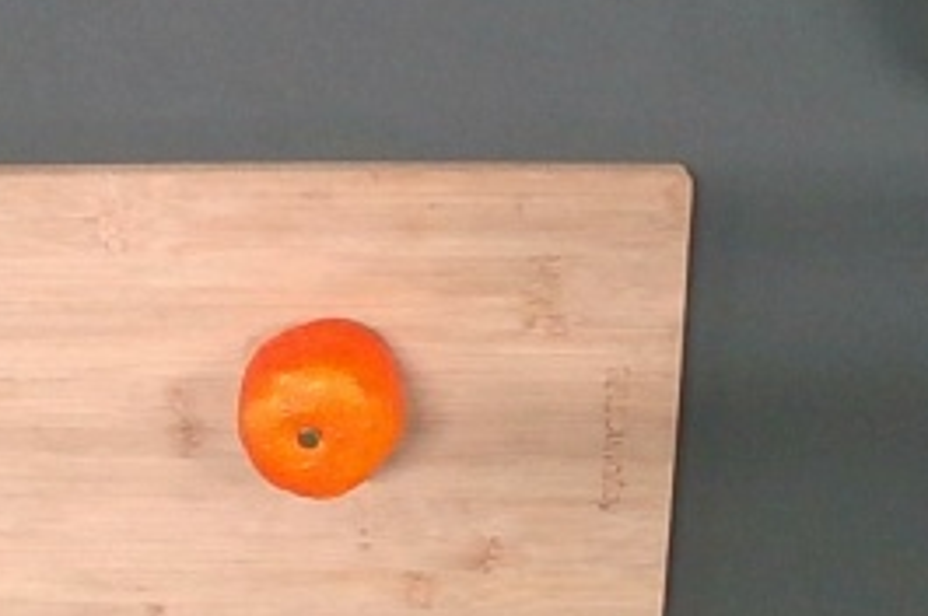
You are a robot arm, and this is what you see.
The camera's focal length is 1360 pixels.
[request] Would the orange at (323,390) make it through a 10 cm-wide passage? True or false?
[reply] true
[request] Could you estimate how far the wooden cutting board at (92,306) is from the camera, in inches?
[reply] Roughly 23.0 in.
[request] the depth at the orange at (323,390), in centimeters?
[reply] I'd estimate 53.1 cm.
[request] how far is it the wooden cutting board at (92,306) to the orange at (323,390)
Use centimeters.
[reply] 11.8 cm or so.
